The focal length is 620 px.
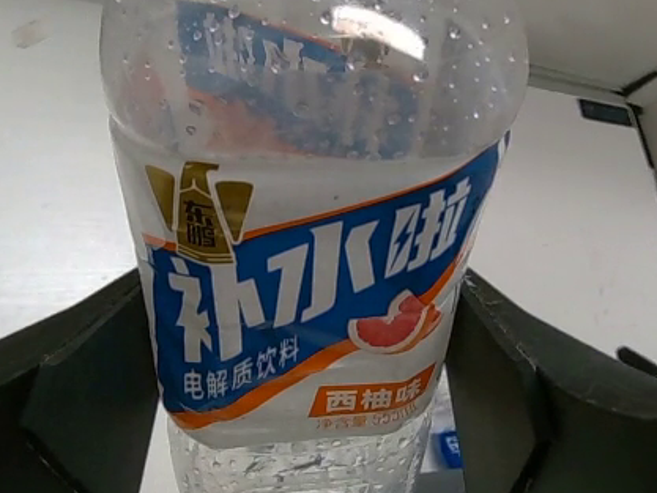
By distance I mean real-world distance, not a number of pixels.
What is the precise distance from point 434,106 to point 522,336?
0.04m

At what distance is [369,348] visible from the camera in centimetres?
11.4

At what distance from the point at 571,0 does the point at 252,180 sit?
2.532 ft

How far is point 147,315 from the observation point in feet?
0.41

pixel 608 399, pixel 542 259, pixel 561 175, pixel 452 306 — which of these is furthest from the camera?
pixel 561 175

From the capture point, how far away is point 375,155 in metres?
0.09

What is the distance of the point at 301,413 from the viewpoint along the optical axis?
122 millimetres

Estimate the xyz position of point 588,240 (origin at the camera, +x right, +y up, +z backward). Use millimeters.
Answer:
(336, 9, -798)

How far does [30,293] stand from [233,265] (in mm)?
459

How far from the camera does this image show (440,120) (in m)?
0.10

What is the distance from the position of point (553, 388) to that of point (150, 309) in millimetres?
71

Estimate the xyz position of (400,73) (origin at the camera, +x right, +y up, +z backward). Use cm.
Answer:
(1.1, 2.7, -9.6)

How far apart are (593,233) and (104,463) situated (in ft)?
2.62

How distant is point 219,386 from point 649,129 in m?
1.05

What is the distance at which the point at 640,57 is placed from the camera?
0.87 meters

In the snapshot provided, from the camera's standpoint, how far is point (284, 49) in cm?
9.4

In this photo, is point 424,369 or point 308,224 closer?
point 308,224

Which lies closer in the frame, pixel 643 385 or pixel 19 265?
pixel 643 385

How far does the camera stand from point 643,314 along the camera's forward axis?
0.80 metres

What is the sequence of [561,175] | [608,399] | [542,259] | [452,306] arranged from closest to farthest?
[608,399] < [452,306] < [542,259] < [561,175]

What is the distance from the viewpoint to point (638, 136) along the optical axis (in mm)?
918

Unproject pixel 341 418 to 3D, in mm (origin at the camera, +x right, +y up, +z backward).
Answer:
(3, -34, -125)

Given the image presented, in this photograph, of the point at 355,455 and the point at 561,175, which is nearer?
the point at 355,455
